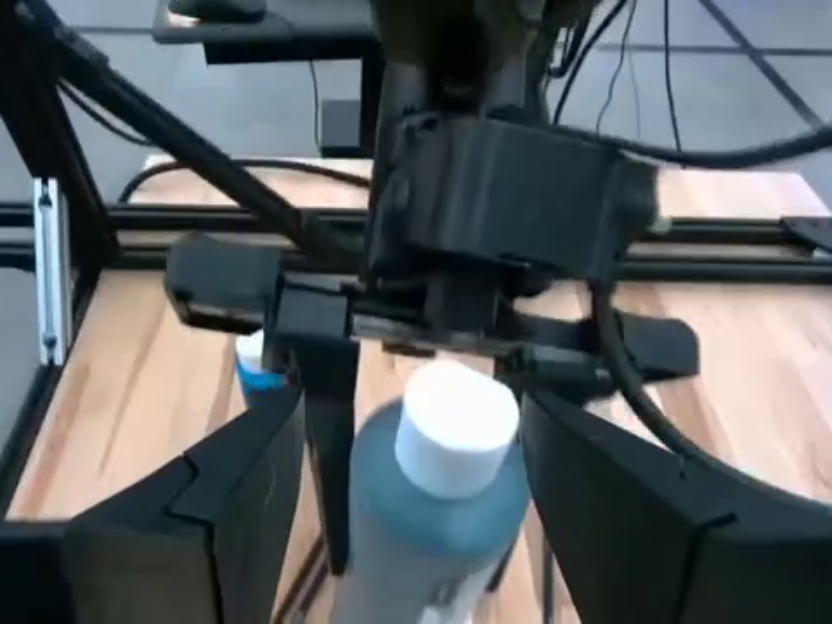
* **the white cap at <458, 423> distance along gripper axis:** 16 mm
* **Gripper-view vertical move to the blue bottle at <439, 491>:** down
* **pre-approach gripper alignment for the white cap at <458, 423>:** 11 mm right, 13 mm down
